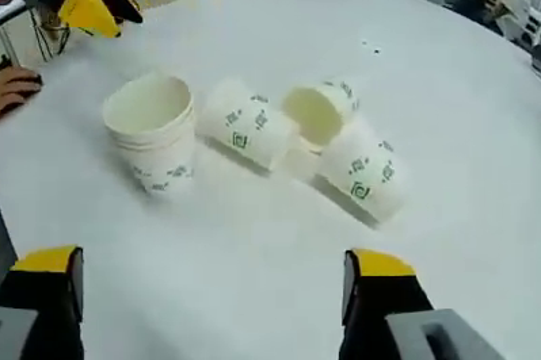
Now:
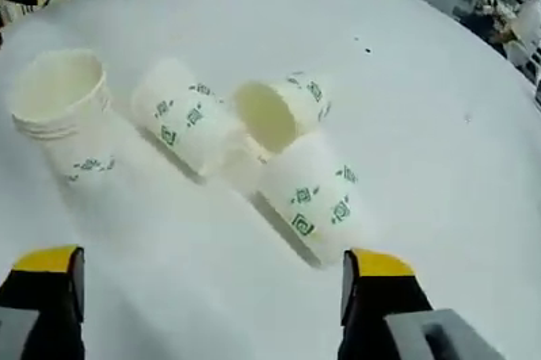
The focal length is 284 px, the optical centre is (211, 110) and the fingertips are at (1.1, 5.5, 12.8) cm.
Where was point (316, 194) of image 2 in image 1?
[367, 163]
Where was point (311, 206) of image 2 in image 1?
[365, 173]
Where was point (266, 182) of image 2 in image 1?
[325, 165]
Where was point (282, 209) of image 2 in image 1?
[341, 182]
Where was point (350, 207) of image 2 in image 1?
[393, 169]
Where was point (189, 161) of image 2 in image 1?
[257, 159]
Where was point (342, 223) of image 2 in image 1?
[390, 182]
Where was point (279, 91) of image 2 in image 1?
[324, 92]
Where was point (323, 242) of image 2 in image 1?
[377, 202]
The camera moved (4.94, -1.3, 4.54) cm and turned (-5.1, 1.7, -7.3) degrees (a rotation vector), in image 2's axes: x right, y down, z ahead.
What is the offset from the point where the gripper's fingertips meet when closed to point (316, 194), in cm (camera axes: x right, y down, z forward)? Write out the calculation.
Match in image 1: (367, 163)
Lens distortion: too large to triangulate
Estimated depth ≈ 16.7 cm
Right of the camera ≈ 6.7 cm
Down from the camera ≈ 5.4 cm
From the fingertips = (right, down, depth) - fingertips = (6.7, 5.4, 16.7) - (1.1, 5.5, 12.8) = (5.6, -0.1, 3.9) cm
Would the fingertips close on that exact spot? no
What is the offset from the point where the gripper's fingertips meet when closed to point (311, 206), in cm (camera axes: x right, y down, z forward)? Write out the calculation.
Match in image 1: (365, 173)
Lens distortion: too large to triangulate
Estimated depth ≈ 16.7 cm
Right of the camera ≈ 6.4 cm
Down from the camera ≈ 6.2 cm
From the fingertips = (right, down, depth) - fingertips = (6.4, 6.2, 16.7) - (1.1, 5.5, 12.8) = (5.3, 0.7, 3.9) cm
Would the fingertips close on that exact spot? no
